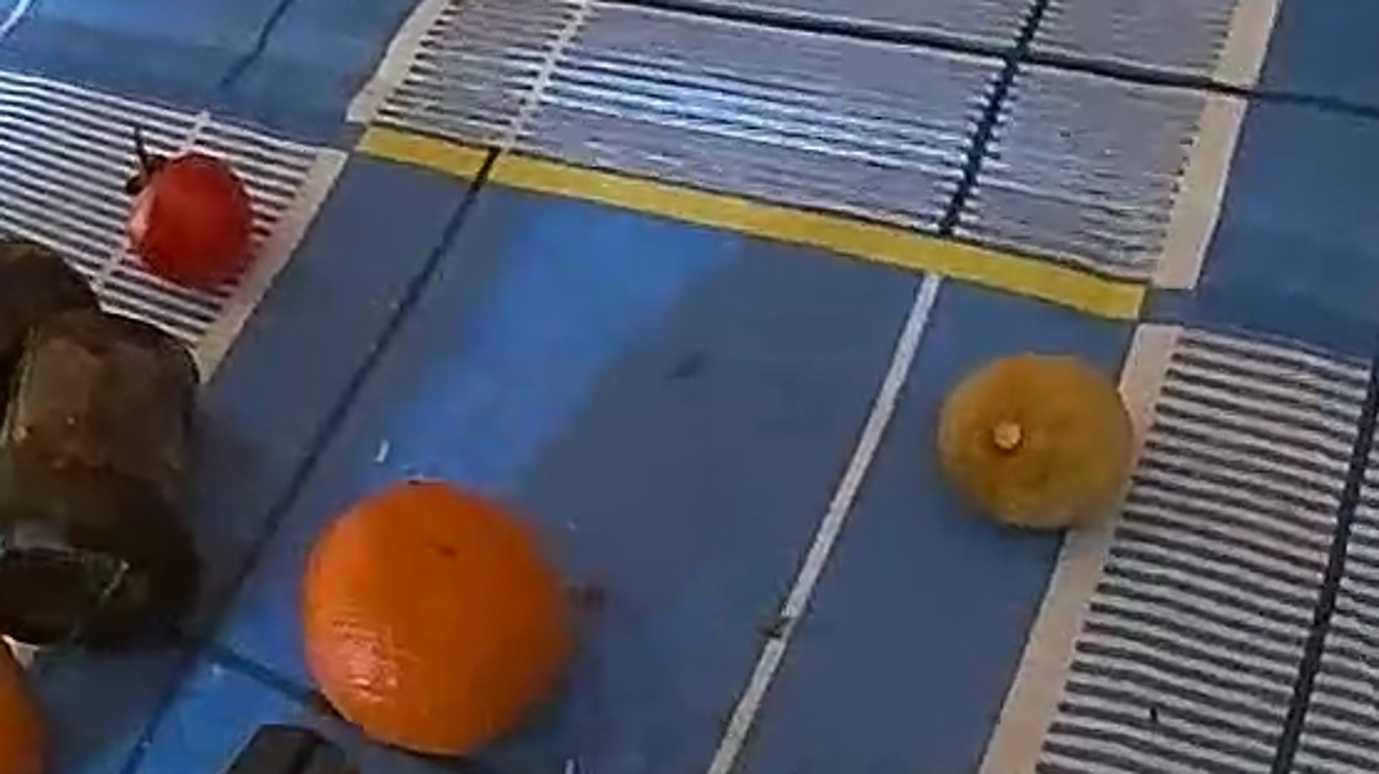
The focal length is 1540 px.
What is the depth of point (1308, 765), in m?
0.199
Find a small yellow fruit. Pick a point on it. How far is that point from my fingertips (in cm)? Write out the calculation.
Where the fingertips would meet: pixel (902, 733), depth ≈ 12.9 cm
Small yellow fruit: pixel (1039, 444), depth ≈ 21.6 cm
Ahead = object depth − fingertip depth = 21.6 − 12.9 = 8.7 cm
Right of the fingertips ≈ 2.0 cm
Down from the fingertips ≈ -1.8 cm
Total distance = √(ahead² + right² + down²) = √(8.7² + 2.0² + (-1.8)²) = 9.1 cm
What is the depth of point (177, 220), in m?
0.274
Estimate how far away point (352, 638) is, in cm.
20.0
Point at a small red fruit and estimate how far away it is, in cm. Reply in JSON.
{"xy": [195, 220], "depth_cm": 27.6}
